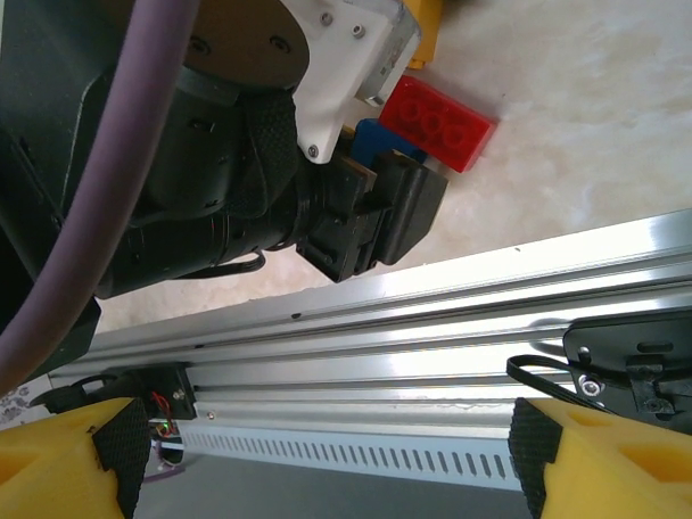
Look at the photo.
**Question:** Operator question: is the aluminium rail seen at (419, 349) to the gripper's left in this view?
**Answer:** no

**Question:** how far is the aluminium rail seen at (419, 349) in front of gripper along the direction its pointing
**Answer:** ~20.2 cm

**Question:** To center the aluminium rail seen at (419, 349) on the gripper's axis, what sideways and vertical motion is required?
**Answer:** right by 6.9 cm, down by 14.2 cm

